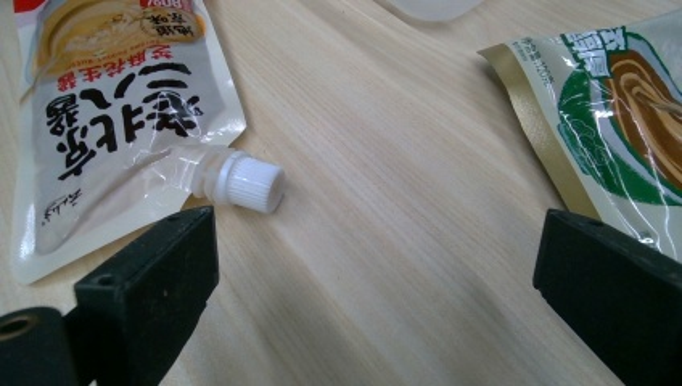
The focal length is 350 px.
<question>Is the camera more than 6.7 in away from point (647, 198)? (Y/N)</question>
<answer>N</answer>
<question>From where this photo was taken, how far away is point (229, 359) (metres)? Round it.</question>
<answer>0.11 m</answer>
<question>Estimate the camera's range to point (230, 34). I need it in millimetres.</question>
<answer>177 mm</answer>
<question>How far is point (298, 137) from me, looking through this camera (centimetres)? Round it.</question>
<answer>15 cm</answer>
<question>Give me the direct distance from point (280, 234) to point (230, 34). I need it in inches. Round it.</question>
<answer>4 in</answer>
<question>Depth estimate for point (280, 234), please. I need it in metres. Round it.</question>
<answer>0.13 m</answer>
